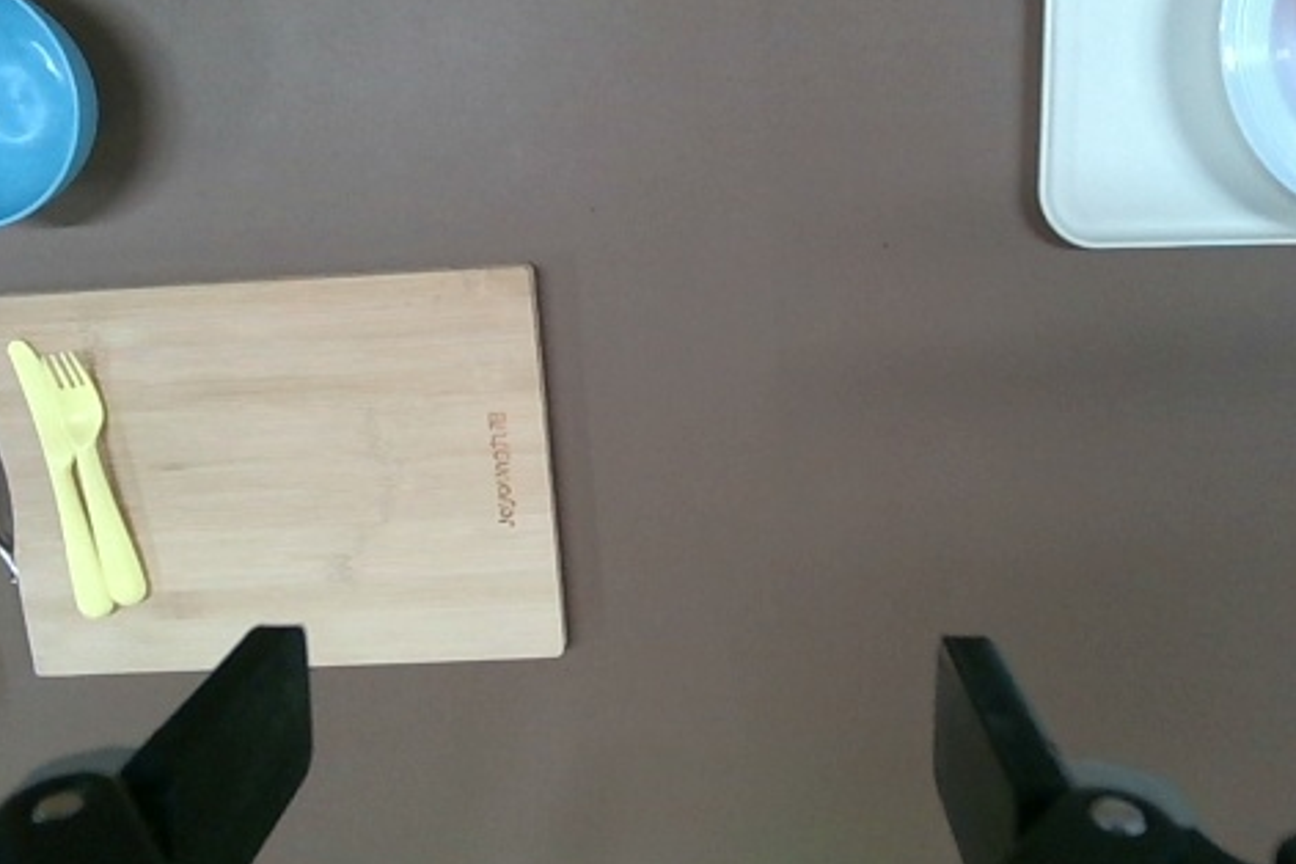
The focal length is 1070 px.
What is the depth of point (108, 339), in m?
0.614
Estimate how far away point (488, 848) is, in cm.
68.4
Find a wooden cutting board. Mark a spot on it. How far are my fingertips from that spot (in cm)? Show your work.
Where the fingertips would meet: pixel (624, 695), depth ≈ 16.4 cm
Wooden cutting board: pixel (326, 447), depth ≈ 62.4 cm
Forward = object depth - fingertip depth = 62.4 - 16.4 = 46.0 cm
Right of the fingertips ≈ -20.3 cm
Down from the fingertips ≈ 2.8 cm
Total distance = sqrt(forward^2 + right^2 + down^2) = sqrt(46.0^2 + (-20.3)^2 + 2.8^2) = 50.4 cm
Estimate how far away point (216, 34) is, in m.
0.597
